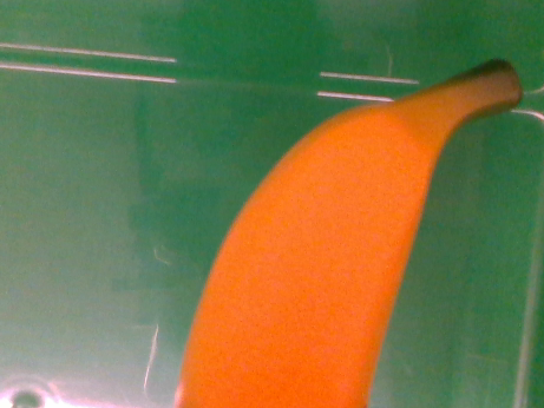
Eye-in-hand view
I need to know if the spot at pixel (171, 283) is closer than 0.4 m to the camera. yes
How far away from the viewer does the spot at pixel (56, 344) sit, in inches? 9.7
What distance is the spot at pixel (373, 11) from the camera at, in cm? 23.2
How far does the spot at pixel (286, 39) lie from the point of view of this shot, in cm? 23.2
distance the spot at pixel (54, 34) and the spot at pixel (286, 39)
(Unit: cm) 7.4
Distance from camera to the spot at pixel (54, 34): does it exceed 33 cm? no
